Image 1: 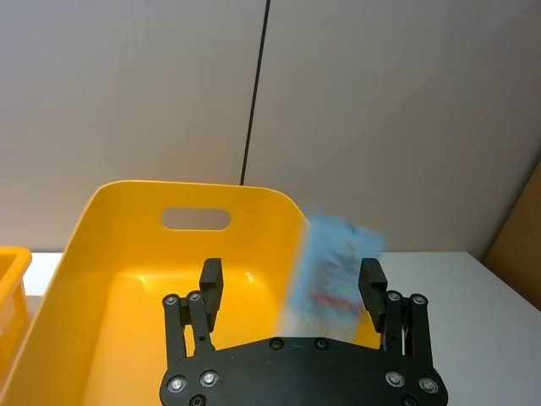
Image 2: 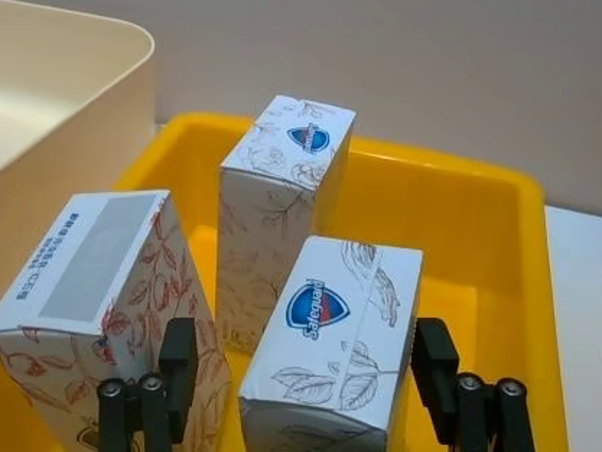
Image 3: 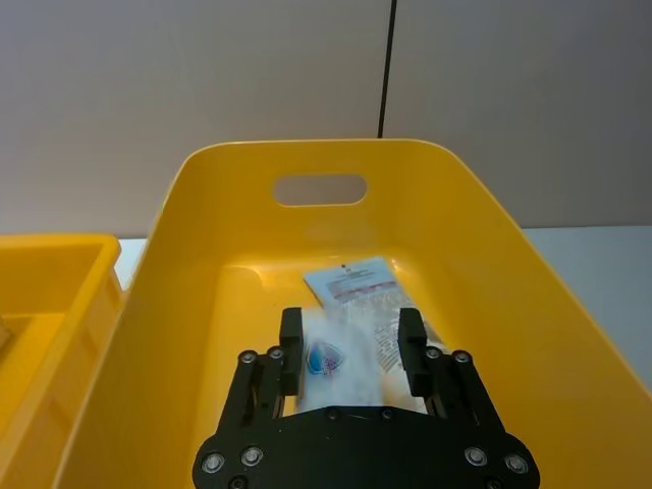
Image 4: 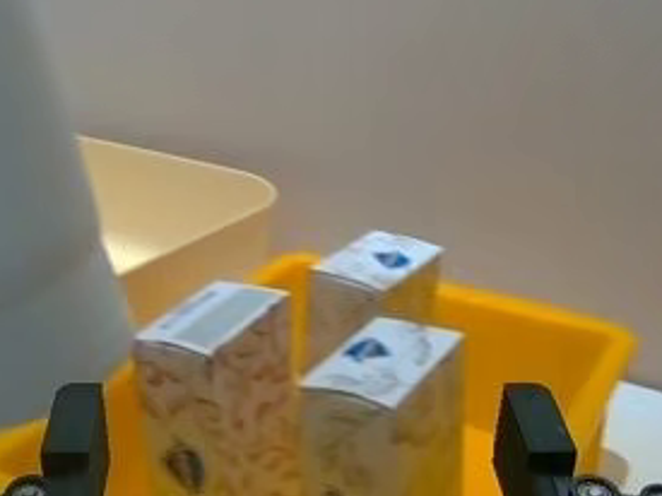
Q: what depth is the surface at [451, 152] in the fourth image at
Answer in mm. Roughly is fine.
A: 550 mm
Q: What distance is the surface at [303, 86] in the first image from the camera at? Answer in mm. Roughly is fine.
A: 380 mm
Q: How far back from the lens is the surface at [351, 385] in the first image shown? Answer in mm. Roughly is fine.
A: 107 mm
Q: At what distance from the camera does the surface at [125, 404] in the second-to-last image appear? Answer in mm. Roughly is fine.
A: 168 mm
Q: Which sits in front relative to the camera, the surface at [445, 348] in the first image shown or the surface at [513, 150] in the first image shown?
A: The surface at [445, 348] in the first image shown
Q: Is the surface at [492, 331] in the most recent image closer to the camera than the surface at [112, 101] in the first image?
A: No
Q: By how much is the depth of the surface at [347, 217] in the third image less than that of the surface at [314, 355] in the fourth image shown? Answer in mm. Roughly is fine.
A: 55 mm
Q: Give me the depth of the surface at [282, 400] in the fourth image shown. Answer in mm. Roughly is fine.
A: 381 mm
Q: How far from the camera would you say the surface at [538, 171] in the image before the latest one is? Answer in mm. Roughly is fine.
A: 391 mm
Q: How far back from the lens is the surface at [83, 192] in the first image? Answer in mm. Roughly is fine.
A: 377 mm
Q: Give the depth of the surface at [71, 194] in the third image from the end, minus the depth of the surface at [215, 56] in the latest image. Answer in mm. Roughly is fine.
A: -323 mm
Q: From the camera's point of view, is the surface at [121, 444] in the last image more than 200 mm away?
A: Yes
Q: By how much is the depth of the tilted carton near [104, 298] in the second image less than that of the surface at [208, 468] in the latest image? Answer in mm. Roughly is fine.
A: 199 mm
